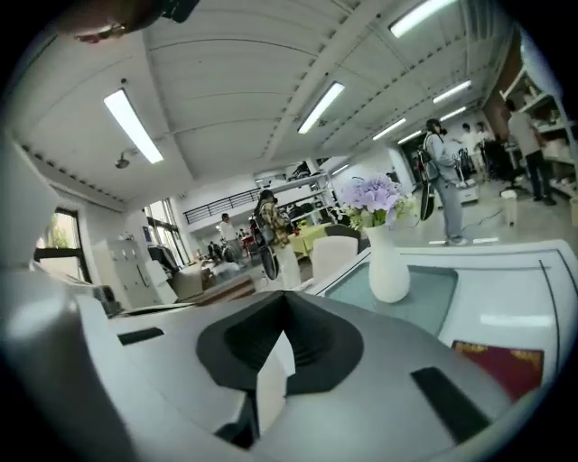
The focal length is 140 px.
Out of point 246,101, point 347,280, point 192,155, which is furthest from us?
point 192,155

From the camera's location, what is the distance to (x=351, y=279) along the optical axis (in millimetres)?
451

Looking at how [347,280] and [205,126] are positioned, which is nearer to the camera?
[347,280]

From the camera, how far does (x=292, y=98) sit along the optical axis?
5.652 ft

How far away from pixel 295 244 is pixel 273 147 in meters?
2.296

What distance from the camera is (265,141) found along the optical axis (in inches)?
107.78

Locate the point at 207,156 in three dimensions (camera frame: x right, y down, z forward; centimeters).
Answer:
(-162.3, -139.2, 233.9)

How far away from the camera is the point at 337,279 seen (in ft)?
1.627

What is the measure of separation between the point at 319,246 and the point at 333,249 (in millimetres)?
154

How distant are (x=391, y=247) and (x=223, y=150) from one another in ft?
10.072

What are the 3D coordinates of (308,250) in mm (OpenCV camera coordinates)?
(271, 331, 1802)

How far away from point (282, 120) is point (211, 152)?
1.481 metres

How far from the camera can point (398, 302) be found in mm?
256

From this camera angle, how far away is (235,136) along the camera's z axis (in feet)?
7.143

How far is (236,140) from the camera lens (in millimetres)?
2289

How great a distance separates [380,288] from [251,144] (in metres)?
3.206

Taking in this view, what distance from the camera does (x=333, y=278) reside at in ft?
1.687

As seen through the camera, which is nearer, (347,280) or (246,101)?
(347,280)

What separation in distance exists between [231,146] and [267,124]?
83.7 centimetres

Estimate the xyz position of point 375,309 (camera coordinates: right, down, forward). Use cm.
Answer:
(22.0, 21.3, 27.8)

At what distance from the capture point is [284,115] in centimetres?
207.5

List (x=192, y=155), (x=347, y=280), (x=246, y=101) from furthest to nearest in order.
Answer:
(x=192, y=155) > (x=246, y=101) > (x=347, y=280)
